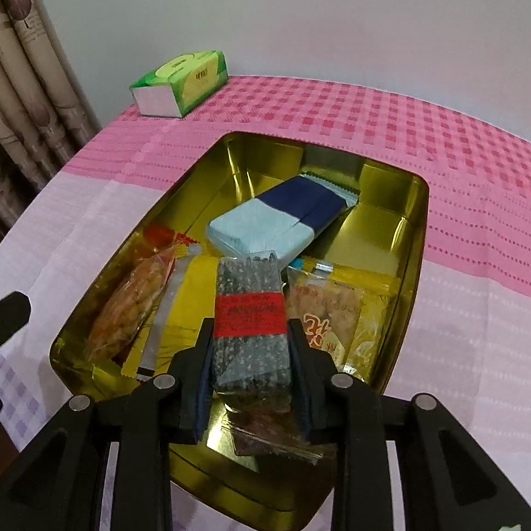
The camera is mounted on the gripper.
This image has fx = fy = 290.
> Sanity check: how long is the red label at pixel (246, 314) really? In millimeters, please.
Judging from the image, the red label at pixel (246, 314) is about 26 mm long.
